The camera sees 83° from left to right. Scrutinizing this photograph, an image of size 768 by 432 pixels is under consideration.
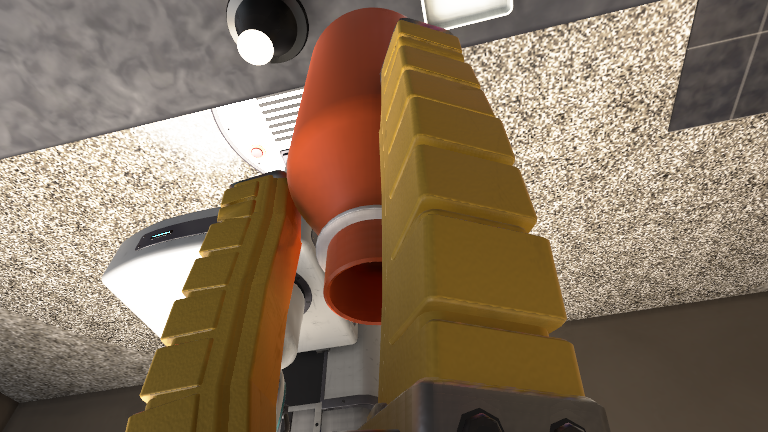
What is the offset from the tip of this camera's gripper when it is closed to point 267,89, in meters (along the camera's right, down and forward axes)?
(-0.143, -0.145, 0.405)

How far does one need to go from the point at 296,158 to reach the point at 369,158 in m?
0.03

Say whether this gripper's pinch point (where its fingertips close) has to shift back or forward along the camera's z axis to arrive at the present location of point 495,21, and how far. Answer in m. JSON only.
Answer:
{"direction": "forward", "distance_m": 0.356}

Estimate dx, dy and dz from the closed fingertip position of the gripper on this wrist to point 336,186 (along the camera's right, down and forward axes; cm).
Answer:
(-1.0, 0.5, -2.7)

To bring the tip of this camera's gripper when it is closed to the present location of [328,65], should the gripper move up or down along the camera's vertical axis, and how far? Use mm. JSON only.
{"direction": "up", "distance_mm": 37}

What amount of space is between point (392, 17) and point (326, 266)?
11.4cm

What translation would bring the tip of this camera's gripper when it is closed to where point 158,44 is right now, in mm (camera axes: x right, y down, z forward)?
(-259, -186, 365)

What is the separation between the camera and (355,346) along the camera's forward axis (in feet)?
2.40

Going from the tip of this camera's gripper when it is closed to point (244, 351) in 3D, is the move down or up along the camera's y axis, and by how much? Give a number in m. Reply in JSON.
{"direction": "down", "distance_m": 0.042}

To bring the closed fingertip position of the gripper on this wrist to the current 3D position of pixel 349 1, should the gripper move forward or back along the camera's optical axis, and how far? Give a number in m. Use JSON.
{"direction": "forward", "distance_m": 0.339}

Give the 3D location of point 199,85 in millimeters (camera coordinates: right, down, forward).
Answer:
(-229, -162, 540)

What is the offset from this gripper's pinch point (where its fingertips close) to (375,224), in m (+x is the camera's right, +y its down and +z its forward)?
(0.001, 0.015, -0.037)

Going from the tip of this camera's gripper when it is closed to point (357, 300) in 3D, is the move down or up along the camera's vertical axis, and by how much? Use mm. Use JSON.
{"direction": "down", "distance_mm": 36}

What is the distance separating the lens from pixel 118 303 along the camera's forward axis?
210.2 centimetres

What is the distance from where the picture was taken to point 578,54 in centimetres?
134.0

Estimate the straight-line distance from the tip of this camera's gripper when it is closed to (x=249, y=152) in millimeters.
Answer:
1191

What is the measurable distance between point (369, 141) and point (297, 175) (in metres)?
0.03

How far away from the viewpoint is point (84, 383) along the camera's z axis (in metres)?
2.60

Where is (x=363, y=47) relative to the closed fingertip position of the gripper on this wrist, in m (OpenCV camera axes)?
(-0.004, -0.044, 0.006)

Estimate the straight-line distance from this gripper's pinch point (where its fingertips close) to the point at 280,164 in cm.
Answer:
119.4
